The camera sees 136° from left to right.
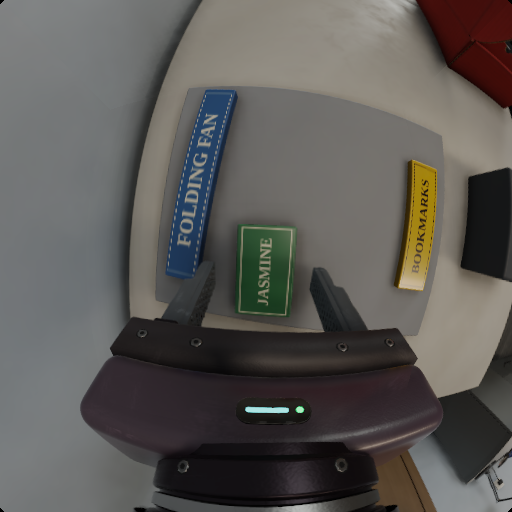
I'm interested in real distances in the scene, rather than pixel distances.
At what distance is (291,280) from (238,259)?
0.048 m

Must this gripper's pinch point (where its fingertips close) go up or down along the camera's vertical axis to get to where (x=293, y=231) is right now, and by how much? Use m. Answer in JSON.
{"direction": "up", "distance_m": 0.035}

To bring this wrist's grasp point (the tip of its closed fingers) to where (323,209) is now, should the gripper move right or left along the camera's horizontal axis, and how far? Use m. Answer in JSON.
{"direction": "right", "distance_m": 0.055}

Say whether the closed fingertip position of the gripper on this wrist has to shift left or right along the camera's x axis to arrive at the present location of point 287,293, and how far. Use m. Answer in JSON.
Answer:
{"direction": "right", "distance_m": 0.021}

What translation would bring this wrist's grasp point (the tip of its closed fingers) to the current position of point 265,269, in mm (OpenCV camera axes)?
(2, -4, 19)

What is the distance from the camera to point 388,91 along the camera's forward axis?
169 mm

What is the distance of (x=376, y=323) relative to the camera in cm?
19.2

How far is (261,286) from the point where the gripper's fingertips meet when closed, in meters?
0.024

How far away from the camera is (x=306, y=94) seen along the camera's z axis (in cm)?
17.2

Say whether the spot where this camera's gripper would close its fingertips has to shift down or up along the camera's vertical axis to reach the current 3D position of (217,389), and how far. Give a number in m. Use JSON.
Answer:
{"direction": "down", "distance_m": 0.021}

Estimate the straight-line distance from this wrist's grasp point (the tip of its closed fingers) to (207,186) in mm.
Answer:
91

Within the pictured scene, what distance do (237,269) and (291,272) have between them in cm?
4.6

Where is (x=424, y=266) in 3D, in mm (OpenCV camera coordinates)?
(169, 11, 171)

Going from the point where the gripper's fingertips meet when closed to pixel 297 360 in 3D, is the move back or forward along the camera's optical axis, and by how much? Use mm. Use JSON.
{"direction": "back", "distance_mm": 101}

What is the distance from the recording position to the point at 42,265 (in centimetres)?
11.3

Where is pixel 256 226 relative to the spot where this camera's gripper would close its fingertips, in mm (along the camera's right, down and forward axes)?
(-5, -40, 16)

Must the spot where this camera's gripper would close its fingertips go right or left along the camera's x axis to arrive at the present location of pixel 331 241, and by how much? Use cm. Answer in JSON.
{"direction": "right", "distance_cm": 6.3}

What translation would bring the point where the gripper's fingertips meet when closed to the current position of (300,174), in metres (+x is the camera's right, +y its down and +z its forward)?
(0.034, -0.089, 0.021)

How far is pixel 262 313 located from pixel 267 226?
76mm

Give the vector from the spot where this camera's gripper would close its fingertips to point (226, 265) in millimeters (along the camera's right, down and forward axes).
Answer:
(-33, -6, 36)
